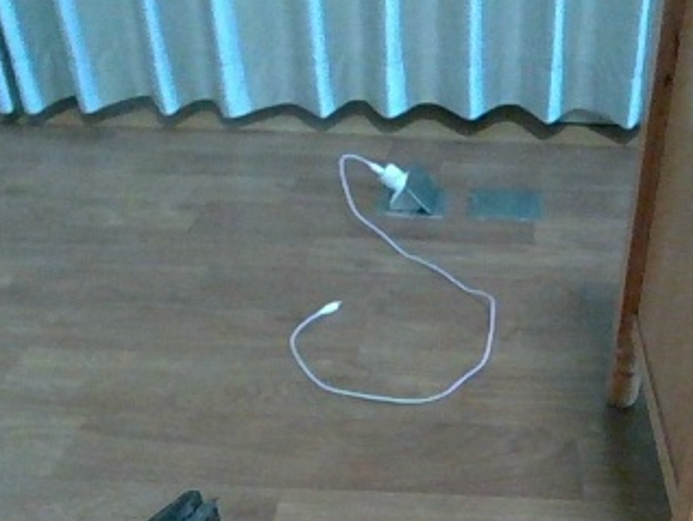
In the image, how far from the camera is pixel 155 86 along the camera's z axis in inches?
70.34

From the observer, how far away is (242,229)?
140.6 centimetres

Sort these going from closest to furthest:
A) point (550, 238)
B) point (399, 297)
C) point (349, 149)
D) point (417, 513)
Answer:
point (417, 513) → point (399, 297) → point (550, 238) → point (349, 149)

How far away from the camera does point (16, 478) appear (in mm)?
920

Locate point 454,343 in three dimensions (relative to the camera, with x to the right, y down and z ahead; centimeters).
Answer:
(13.6, 10.4, 108.5)

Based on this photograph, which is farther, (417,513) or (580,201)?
(580,201)

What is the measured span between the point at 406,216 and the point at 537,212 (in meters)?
0.216

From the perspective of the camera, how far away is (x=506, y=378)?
1011 millimetres

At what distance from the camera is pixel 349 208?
4.814 ft

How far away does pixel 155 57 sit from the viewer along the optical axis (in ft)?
5.783

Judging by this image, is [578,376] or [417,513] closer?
[417,513]

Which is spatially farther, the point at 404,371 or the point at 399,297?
the point at 399,297

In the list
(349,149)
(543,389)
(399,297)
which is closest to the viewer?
(543,389)

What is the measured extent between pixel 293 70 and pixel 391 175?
0.393 metres

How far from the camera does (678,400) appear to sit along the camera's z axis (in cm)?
62.4

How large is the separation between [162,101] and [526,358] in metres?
1.032

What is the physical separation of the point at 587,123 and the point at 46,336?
3.660 ft

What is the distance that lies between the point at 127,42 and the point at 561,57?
2.727ft

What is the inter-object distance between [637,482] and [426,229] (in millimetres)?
631

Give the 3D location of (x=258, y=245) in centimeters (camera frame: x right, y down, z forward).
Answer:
(-12.8, -2.0, 135.6)

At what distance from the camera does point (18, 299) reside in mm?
1247

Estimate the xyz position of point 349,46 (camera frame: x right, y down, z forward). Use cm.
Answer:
(1.3, -40.7, 174.3)

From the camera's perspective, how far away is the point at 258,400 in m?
1.009
